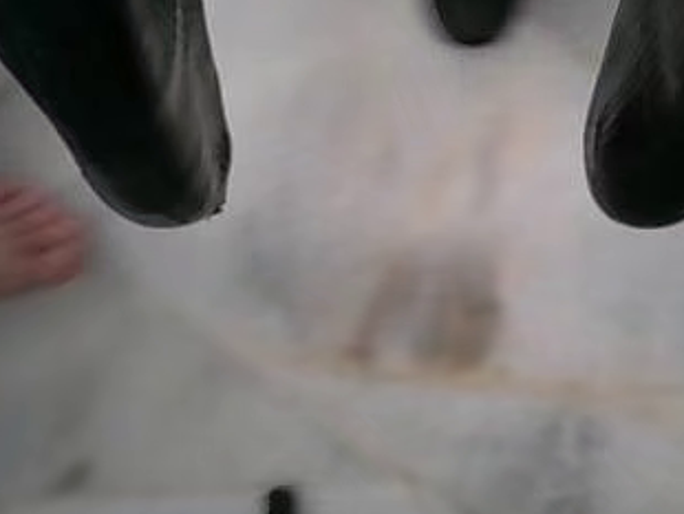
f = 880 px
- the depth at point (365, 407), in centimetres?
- 64.6 cm
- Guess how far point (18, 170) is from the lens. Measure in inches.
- 25.8 in
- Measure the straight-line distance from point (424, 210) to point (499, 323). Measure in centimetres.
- 9.8 cm
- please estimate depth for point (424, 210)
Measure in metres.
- 0.626 m
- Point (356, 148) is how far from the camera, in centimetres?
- 62.4 cm
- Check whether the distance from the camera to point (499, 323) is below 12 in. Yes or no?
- no
